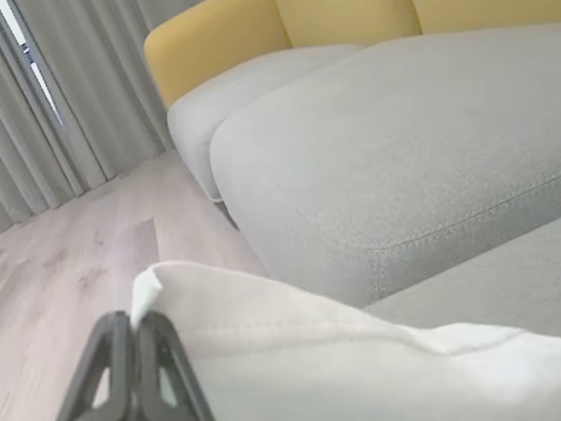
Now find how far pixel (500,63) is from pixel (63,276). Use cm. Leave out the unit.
166.1

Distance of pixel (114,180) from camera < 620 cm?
Yes.

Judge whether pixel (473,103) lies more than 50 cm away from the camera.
Yes.

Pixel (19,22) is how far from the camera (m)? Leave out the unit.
3.331

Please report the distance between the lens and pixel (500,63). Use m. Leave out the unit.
0.901

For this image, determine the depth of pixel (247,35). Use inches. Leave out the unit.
106.9

